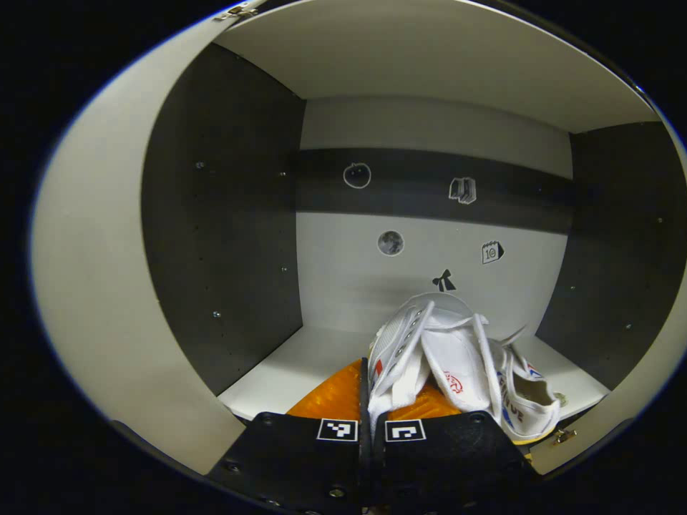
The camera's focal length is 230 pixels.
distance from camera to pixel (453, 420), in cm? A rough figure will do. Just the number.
5
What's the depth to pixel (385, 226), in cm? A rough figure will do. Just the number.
23
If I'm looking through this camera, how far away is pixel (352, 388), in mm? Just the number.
101
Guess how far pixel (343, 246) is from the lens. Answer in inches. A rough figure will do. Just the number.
10
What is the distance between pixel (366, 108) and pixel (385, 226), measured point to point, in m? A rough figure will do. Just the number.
0.15
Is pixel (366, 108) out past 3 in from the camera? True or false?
true
